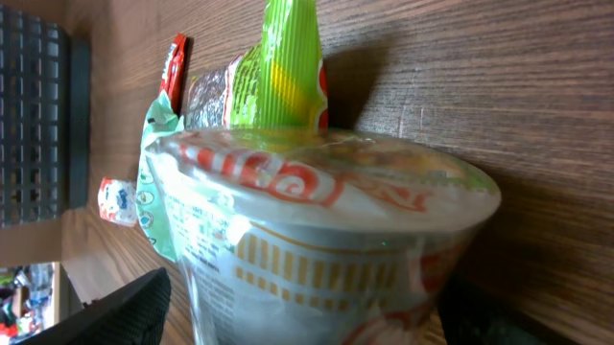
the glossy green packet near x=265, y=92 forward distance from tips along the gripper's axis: 5.4 centimetres
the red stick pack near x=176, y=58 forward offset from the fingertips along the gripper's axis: 21.8 centimetres
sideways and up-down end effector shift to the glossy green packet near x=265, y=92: 1.6 centimetres left / 4.8 centimetres up
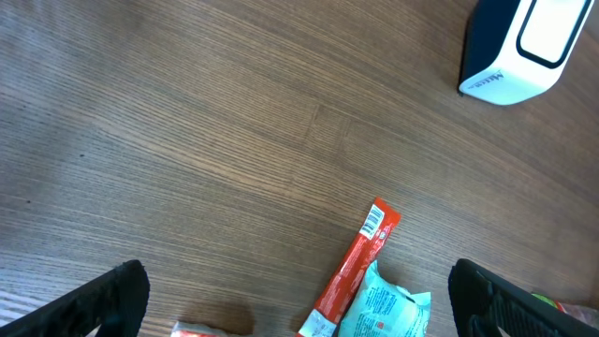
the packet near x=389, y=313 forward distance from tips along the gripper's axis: 11.6 centimetres
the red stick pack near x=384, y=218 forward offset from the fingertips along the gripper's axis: 18.6 centimetres
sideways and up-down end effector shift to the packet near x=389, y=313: 8.0 centimetres right / 16.2 centimetres down
